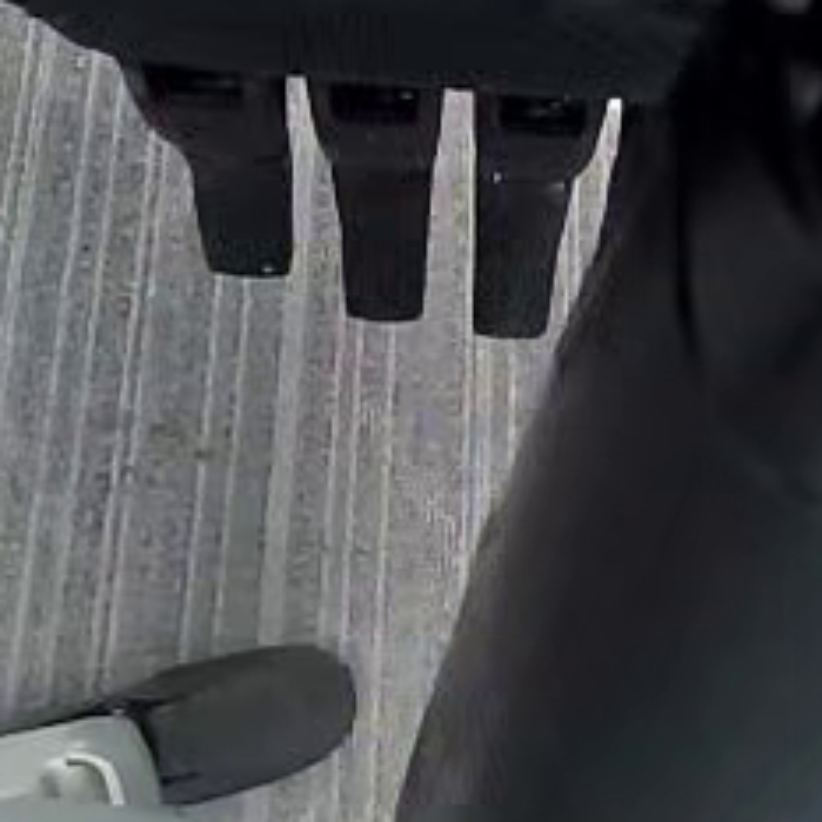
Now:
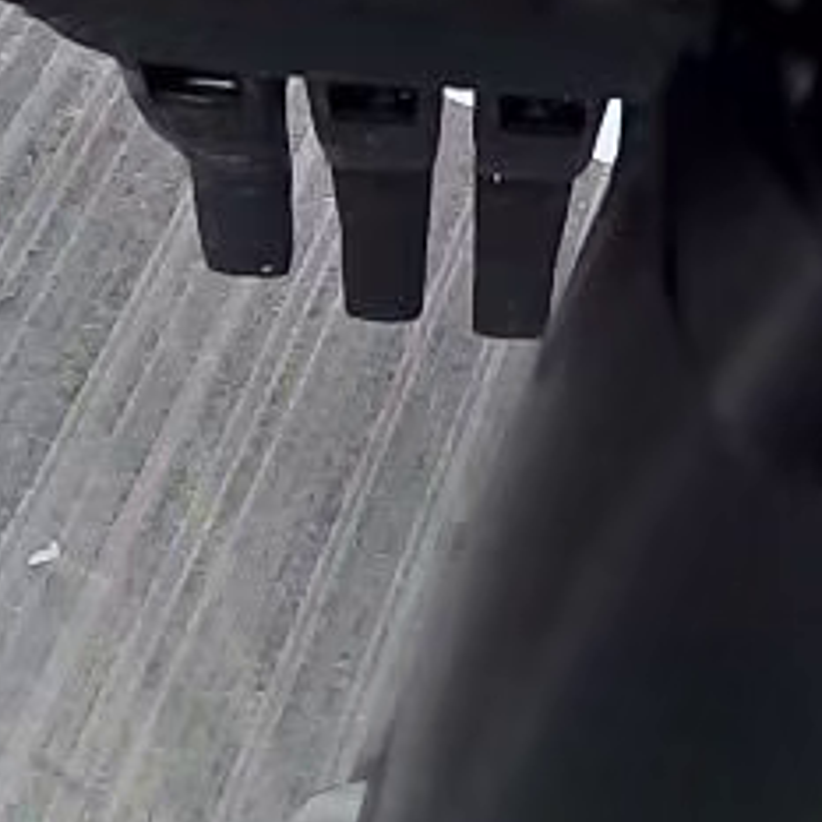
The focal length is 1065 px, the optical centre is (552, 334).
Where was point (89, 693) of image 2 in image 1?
out of view
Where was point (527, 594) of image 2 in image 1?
on the gripper
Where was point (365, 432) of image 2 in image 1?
out of view
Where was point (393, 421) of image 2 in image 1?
out of view
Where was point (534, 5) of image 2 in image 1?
on the gripper
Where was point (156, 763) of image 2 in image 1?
out of view
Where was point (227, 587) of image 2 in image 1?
out of view
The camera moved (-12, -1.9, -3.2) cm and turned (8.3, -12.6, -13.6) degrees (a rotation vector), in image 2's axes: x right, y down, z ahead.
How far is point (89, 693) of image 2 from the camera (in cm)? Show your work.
In image 1: out of view, so can't triangulate
Estimated depth: about 59.6 cm
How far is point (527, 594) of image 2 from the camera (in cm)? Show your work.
In image 1: it moves with the camera, so can't triangulate
Estimated depth: about 6.7 cm
